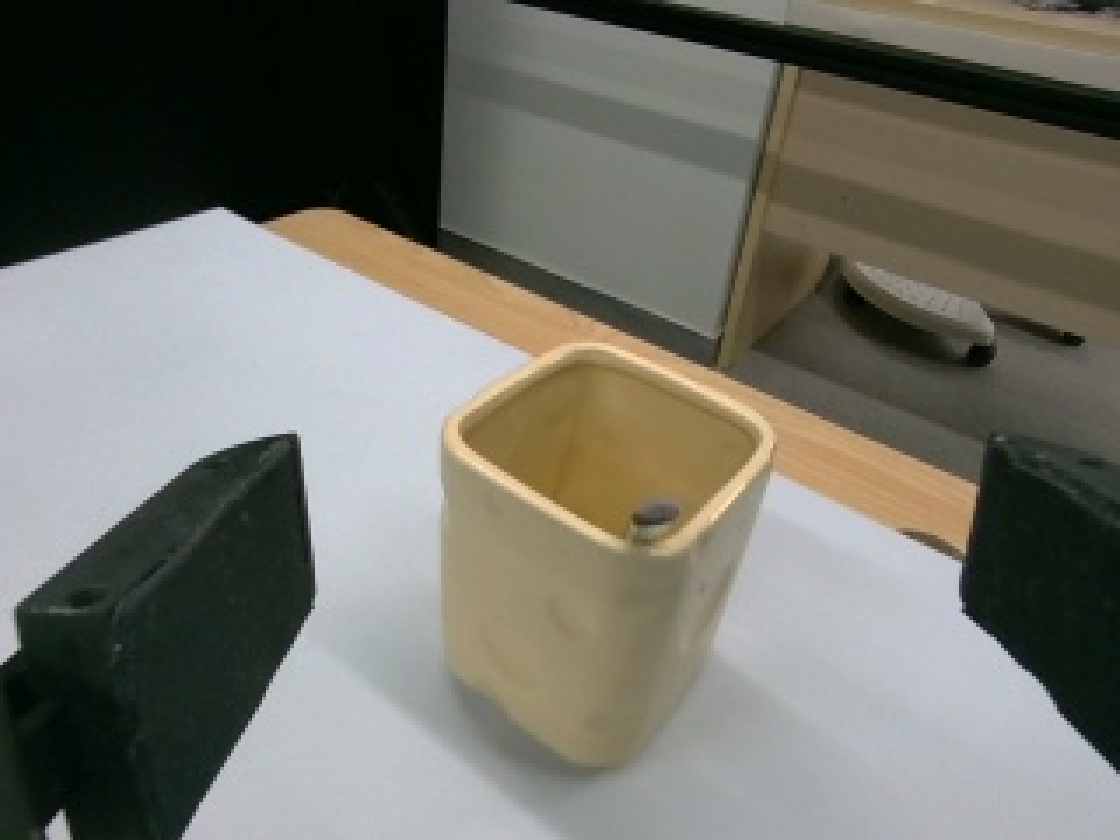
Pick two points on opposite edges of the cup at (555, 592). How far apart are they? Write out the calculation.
Actual size ≈ 12.9 cm
Endpoints: (508, 720), (643, 360)
Size in the image = √((643 - 508)² + (720 - 360)²) = 384 px
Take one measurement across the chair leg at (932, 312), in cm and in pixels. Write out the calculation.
Actual size ≈ 40.3 cm
Endpoints: (848, 263), (996, 349)
Size in the image = √((996 - 848)² + (349 - 263)²) = 171 px
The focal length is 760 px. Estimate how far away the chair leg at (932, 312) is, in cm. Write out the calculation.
Distance = focal length × actual size / size in the image = 760 × 40.3 / 171 = 179.1 cm
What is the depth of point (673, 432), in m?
0.259
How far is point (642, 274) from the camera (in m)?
1.654
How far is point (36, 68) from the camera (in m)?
0.953
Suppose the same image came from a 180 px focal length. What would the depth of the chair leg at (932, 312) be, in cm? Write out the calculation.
Distance = focal length × actual size / size in the image = 180 × 40.3 / 171 = 42.4 cm
